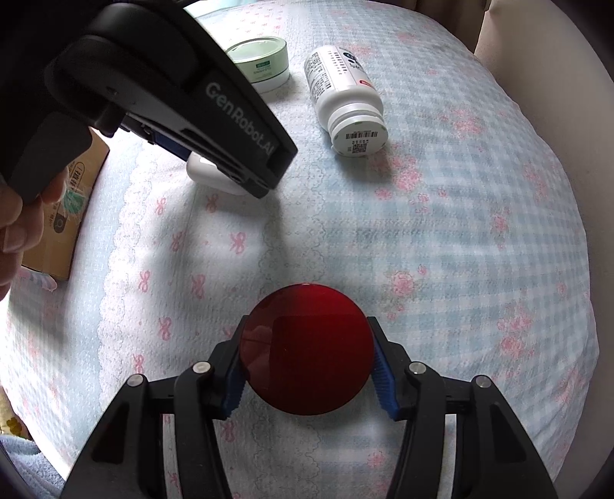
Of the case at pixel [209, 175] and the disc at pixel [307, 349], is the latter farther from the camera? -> no
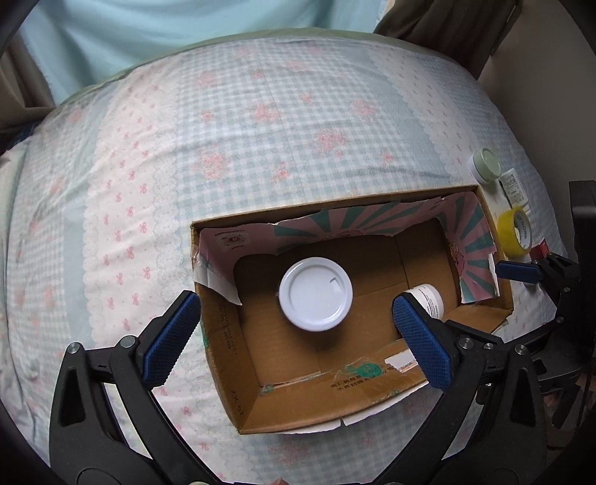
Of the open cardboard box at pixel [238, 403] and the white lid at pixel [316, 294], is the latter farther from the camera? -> yes
